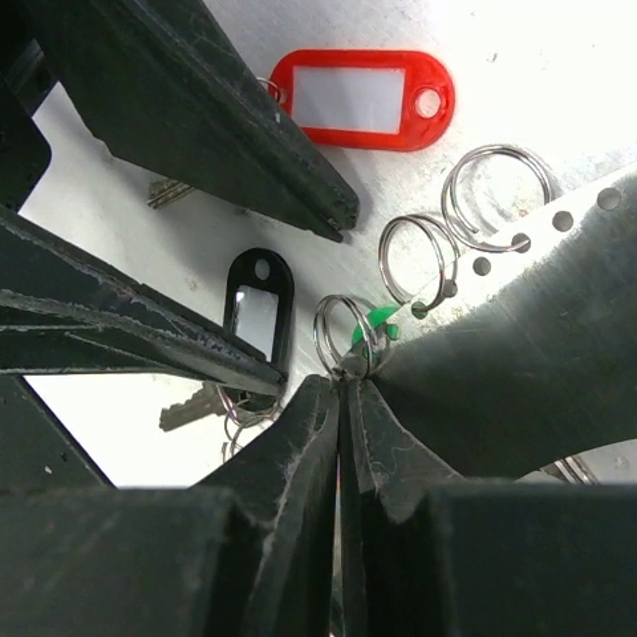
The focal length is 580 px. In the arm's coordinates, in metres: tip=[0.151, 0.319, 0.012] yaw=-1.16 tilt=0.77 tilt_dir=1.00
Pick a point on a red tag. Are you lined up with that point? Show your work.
Red tag: at (364, 98)
Going straight down, the gripper lands at: (354, 377)
Error right in the image ≈ 0.002 m
Error up in the image ≈ 0.071 m
Image right, in the arm's axes = (cos(yaw), sin(yaw)) = (cos(-1.16), sin(-1.16)) = (0.399, -0.917)
Image up, in the arm's axes = (-sin(yaw), cos(yaw)) = (0.917, 0.399)
Move = error right × image right + error up × image up = 0.002 × (0.399, -0.917) + 0.071 × (0.917, 0.399) = (0.066, 0.026) m
Target = tip + move = (0.151, 0.319) + (0.066, 0.026) = (0.217, 0.345) m
Distance to move = √(0.066² + 0.026²) = 0.071 m
Lined up (within 0.02 m)? 0.071 ≥ 0.02, so no
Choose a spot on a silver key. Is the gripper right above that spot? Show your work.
Silver key: at (203, 405)
Going straight down, the gripper lands at: (354, 377)
Error right in the image ≈ -0.055 m
Error up in the image ≈ -0.020 m
Image right, in the arm's axes = (cos(yaw), sin(yaw)) = (cos(-1.16), sin(-1.16)) = (0.399, -0.917)
Image up, in the arm's axes = (-sin(yaw), cos(yaw)) = (0.917, 0.399)
Move = error right × image right + error up × image up = -0.055 × (0.399, -0.917) + (-0.020) × (0.917, 0.399) = (-0.040, 0.042) m
Target = tip + move = (0.151, 0.319) + (-0.040, 0.042) = (0.111, 0.361) m
Distance to move = √((-0.040)² + 0.042²) = 0.058 m
Lined up (within 0.02 m)? 0.058 ≥ 0.02, so no
